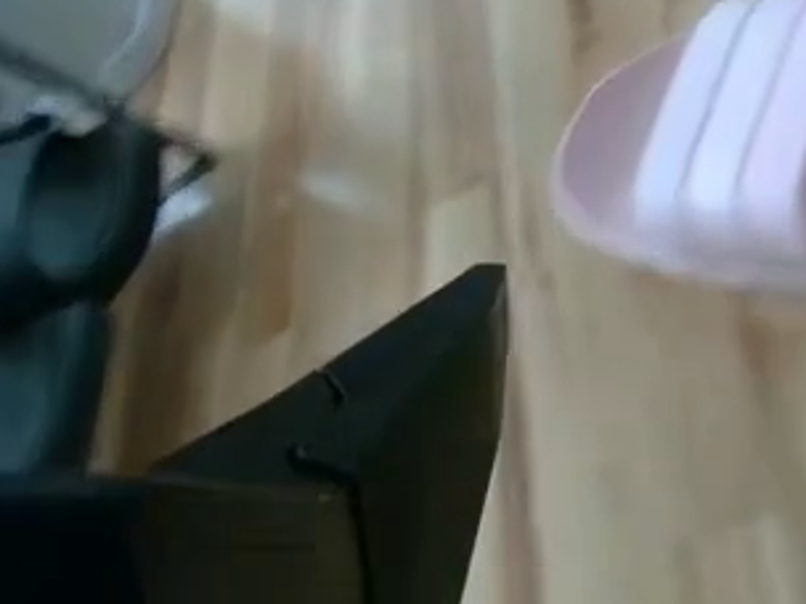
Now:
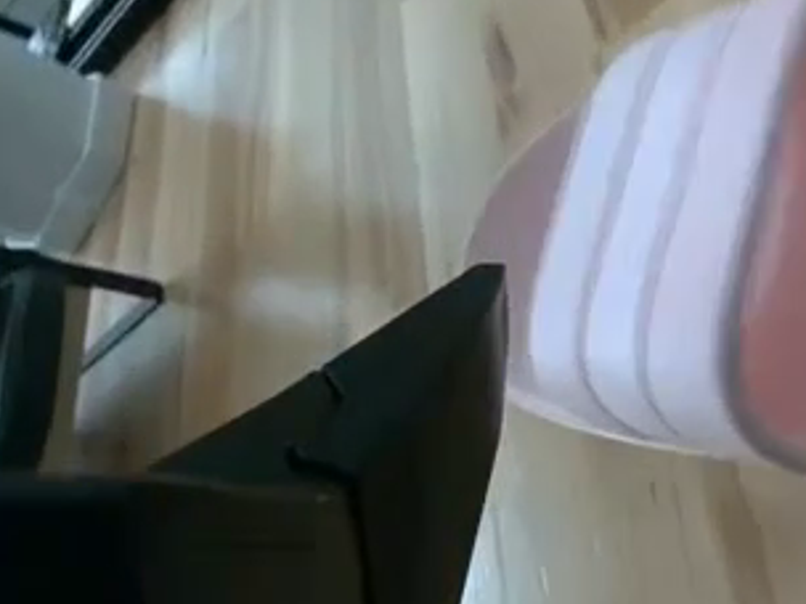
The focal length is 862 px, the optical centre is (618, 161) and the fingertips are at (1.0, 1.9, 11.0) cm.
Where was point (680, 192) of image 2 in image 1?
[760, 118]
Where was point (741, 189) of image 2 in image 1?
out of view
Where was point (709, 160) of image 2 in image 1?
[784, 100]
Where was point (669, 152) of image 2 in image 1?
[758, 91]
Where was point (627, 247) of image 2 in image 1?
[716, 152]
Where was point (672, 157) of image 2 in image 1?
[760, 95]
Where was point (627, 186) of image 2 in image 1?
[715, 110]
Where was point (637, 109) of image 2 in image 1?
[729, 56]
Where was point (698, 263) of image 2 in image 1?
[776, 168]
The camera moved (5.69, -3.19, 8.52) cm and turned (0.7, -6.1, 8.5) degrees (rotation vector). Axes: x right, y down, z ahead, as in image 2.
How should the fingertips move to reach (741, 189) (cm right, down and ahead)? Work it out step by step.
Same point in image 1: out of view, so can't triangulate
Estimated depth ≈ 14.7 cm
Right of the camera = (x - centre x) × depth / focal length = (741 - 618) × 14.7 / 862 = 2.1 cm
Down from the camera = (y - centre y) × depth / focal length = (189 - 161) × 14.7 / 862 = 0.5 cm
From the fingertips = (right, down, depth) - fingertips = (2.1, 0.5, 14.7) - (1.0, 1.9, 11.0) = (1.1, -1.4, 3.7) cm
Between the fingers? no
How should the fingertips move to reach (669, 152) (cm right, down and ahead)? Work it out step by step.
Same point in image 1: (758, 91)
Lens distortion: small
Corrected for the turn = (758, 91) rotated by (-0.7, 6.1, -8.5) degrees = (842, 73)
Shift in x = 842 - 669 = 173 px
Pixels from centre = 842 - 618 = 224 px
Depth = (focal length × move right - pixels from centre × move ahead) / shift = (862 × 5.69 - 224 × 8.52) / 173 = (4904.78 - 1908.48) / 173 = 2996.3 / 173 = 17.3 cm
Right of the camera = (x - centre x) × depth / focal length = (669 - 618) × 17.3 / 862 = 1.0 cm
Down from the camera = (y - centre y) × depth / focal length = (152 - 161) × 17.3 / 862 = -0.2 cm
From the fingertips = (right, down, depth) - fingertips = (1.0, -0.2, 17.3) - (1.0, 1.9, 11.0) = (0.0, -2.1, 6.3) cm
Between the fingers? no
